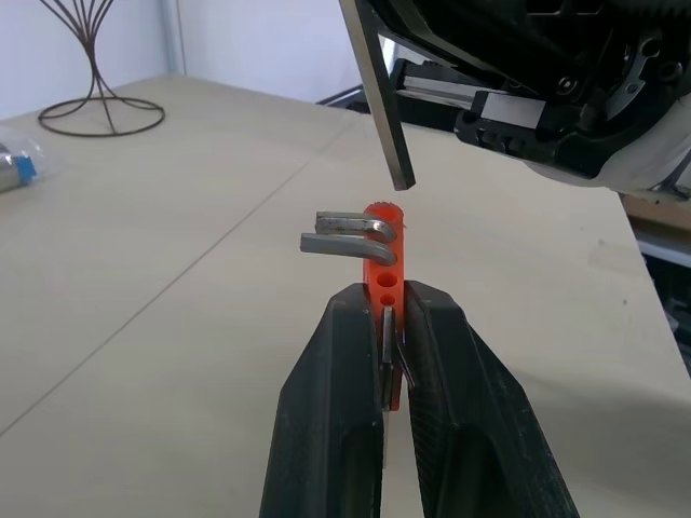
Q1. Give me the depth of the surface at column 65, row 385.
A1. Roughly 249 mm from the viewpoint.

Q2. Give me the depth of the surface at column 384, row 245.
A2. Roughly 92 mm from the viewpoint.

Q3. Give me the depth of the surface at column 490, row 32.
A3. Roughly 90 mm from the viewpoint.

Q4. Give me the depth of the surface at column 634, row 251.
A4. Roughly 421 mm from the viewpoint.

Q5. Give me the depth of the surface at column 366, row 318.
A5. Roughly 77 mm from the viewpoint.

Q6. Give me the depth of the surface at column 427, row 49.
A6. Roughly 97 mm from the viewpoint.

